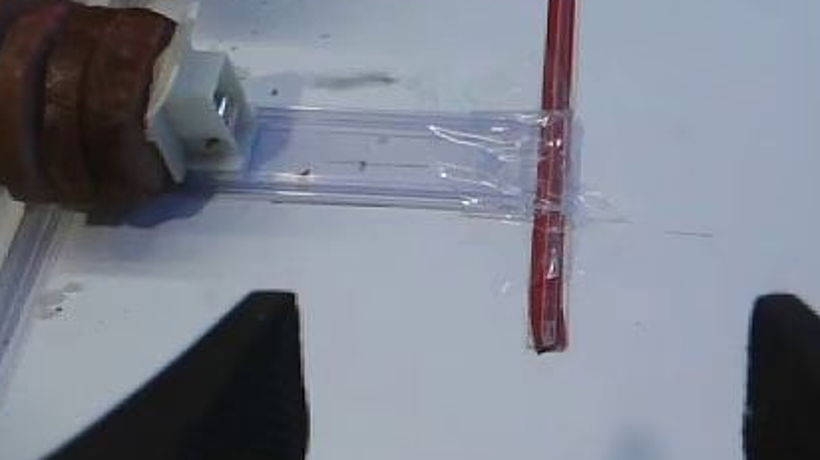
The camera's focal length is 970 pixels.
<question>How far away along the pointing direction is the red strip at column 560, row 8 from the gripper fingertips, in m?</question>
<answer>Around 0.264 m forward.</answer>
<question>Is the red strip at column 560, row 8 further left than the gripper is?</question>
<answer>nope</answer>
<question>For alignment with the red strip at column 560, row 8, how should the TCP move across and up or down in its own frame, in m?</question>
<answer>Move 0.015 m right and 0.032 m down.</answer>
